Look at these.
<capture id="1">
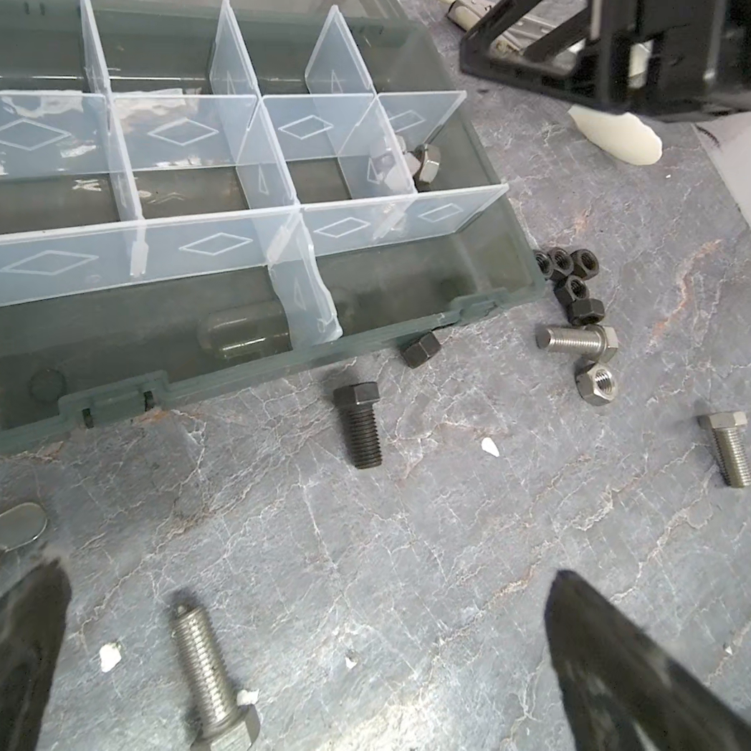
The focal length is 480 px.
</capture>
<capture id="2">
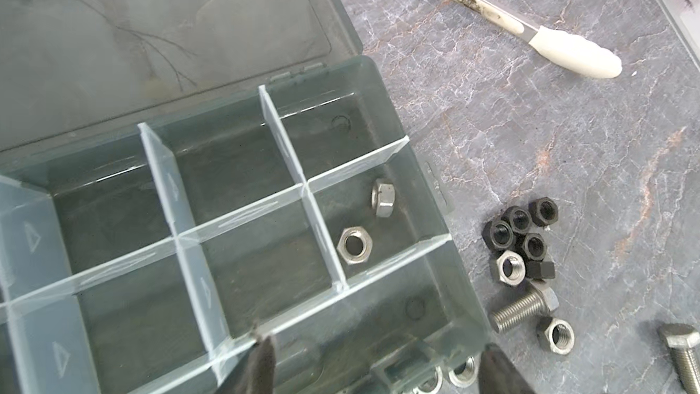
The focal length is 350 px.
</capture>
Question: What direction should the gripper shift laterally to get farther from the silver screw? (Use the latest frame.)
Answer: left

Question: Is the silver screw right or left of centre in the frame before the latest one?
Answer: left

